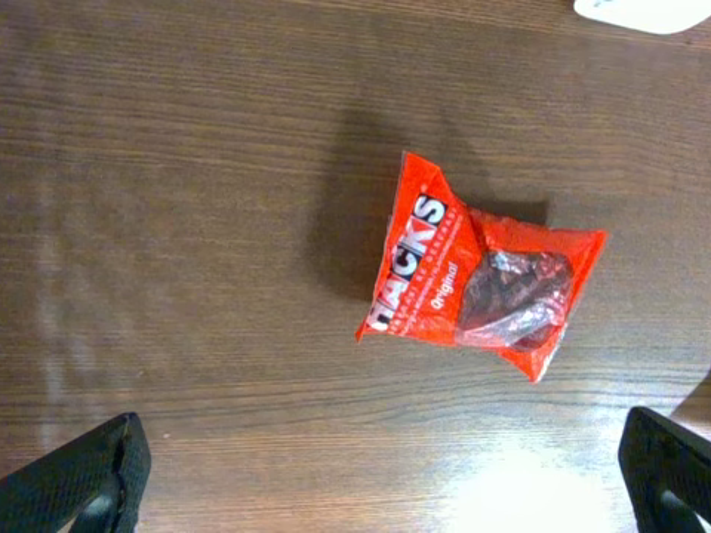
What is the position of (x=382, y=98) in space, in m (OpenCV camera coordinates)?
(0.018, -0.110, 0.315)

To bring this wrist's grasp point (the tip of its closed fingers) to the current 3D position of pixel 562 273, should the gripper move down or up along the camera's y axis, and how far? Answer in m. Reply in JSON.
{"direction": "up", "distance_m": 0.030}

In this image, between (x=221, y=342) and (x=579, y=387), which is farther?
(x=579, y=387)

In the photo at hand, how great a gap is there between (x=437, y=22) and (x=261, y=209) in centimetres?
16.9

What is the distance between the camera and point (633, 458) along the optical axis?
86 millimetres

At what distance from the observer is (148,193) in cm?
30.7

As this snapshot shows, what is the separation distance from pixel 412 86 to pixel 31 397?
1.028 feet

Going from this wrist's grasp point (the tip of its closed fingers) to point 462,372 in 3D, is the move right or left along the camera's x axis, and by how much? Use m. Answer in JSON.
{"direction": "right", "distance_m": 0.072}

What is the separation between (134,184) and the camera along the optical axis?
30.5cm

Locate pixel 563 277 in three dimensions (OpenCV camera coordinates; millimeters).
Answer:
(135, 7, 302)

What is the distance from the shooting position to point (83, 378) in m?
0.315

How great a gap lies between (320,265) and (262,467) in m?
0.145

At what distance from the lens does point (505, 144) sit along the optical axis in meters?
0.328

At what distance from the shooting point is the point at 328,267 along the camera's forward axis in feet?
1.063

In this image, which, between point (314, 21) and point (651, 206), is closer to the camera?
point (314, 21)

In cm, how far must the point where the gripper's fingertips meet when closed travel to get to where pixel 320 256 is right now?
23.3

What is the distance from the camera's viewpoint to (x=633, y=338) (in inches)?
14.03

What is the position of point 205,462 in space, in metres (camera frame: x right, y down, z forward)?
(-0.101, 0.133, 0.331)

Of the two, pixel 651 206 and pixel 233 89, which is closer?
pixel 233 89

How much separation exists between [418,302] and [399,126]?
4.65 inches

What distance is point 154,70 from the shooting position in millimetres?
298

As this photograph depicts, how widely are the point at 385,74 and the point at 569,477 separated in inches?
13.03

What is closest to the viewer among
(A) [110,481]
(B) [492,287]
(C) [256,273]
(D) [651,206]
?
(A) [110,481]

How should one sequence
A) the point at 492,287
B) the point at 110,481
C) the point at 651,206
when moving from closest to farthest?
the point at 110,481, the point at 492,287, the point at 651,206

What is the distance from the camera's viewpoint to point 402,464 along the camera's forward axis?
1.138 ft

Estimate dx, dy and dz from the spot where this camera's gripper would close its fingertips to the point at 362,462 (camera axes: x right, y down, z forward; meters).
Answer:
(-0.001, 0.106, 0.248)

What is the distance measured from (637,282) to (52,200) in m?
0.404
